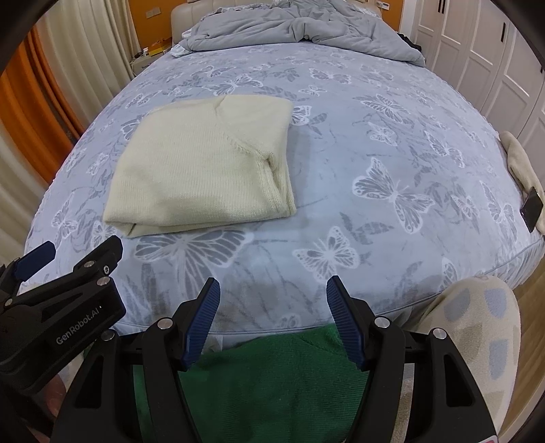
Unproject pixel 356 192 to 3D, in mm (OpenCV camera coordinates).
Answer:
(115, -51, 274)

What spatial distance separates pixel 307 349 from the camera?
184 mm

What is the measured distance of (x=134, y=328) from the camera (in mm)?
207

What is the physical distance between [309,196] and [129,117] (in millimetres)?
552

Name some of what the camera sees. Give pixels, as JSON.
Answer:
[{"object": "cream cloth", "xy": [521, 160]}, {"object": "dark phone", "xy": [532, 208]}]

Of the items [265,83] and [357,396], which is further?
[265,83]

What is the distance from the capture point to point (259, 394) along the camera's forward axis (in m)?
0.157

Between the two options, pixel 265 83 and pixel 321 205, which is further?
pixel 265 83

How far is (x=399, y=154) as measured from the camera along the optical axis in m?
0.314

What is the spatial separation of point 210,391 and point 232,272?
0.447 feet

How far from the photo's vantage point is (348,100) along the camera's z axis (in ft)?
1.339

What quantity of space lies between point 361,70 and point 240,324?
844mm

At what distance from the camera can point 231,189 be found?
0.219m

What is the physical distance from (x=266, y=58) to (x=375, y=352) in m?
0.882

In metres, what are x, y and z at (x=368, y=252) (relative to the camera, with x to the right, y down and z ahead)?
(0.111, 0.028, 0.231)

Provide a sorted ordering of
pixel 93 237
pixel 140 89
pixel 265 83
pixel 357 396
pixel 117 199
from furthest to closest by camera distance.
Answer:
pixel 140 89 → pixel 265 83 → pixel 93 237 → pixel 117 199 → pixel 357 396

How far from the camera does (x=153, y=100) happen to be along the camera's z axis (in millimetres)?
468

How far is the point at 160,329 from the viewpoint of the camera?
0.070m
